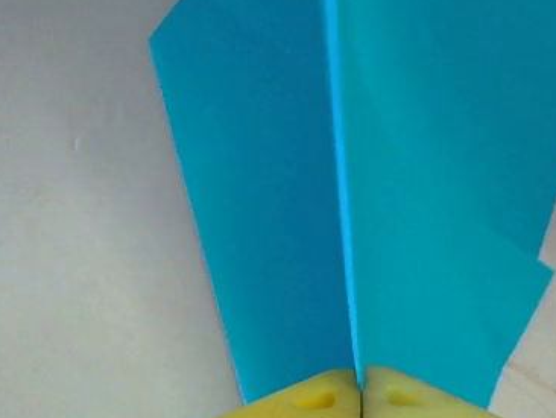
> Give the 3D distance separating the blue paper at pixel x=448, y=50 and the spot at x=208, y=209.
My estimate is 6.8 centimetres.
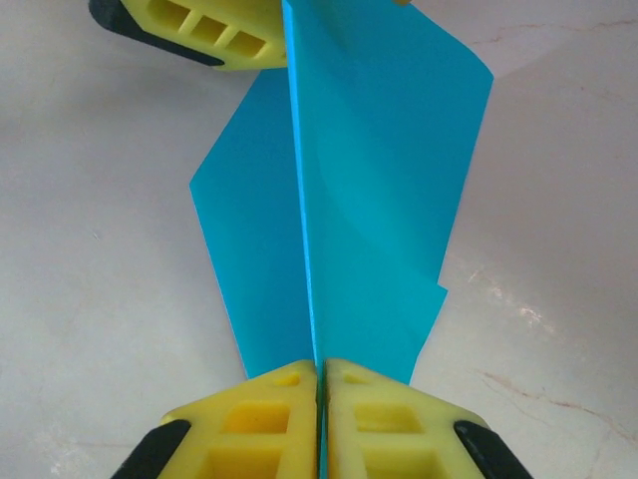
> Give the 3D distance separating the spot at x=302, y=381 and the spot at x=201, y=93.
My estimate is 14.0 centimetres.
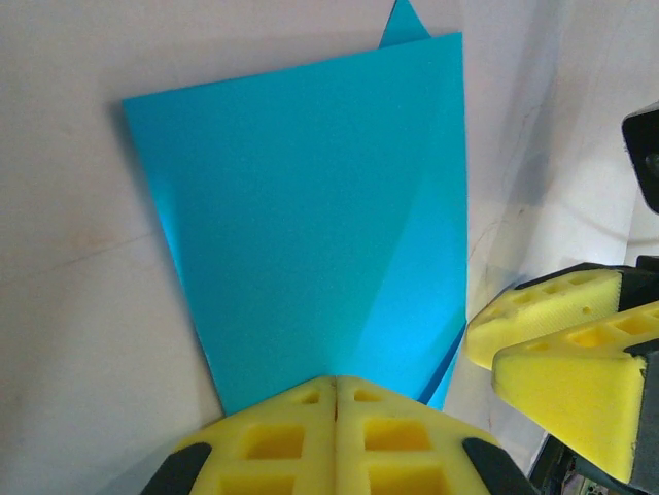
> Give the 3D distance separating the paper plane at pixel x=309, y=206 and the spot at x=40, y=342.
My estimate is 4.8 centimetres.
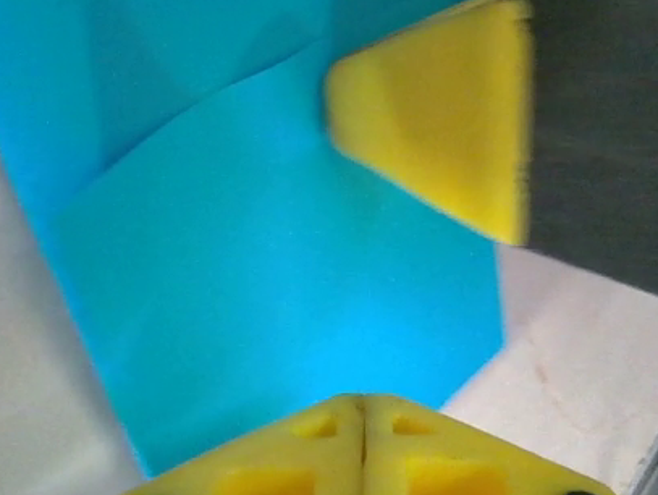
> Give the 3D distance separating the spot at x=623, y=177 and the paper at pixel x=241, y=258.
My estimate is 6.1 centimetres.
